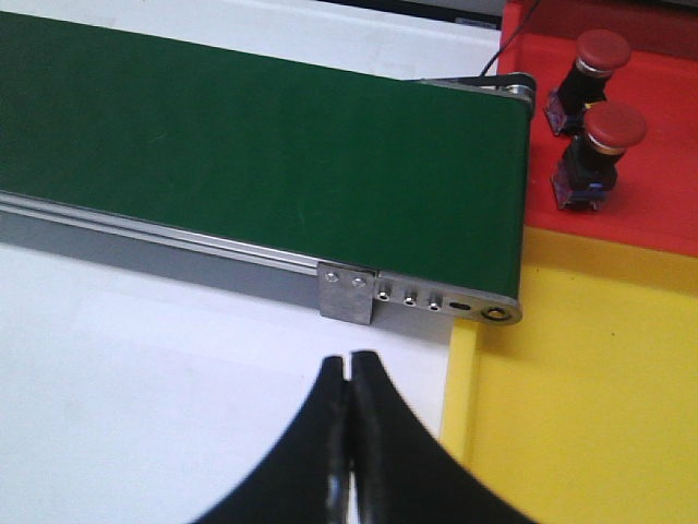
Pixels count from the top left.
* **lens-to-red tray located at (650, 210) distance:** 40.1 cm.
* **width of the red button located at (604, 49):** 3.7 cm.
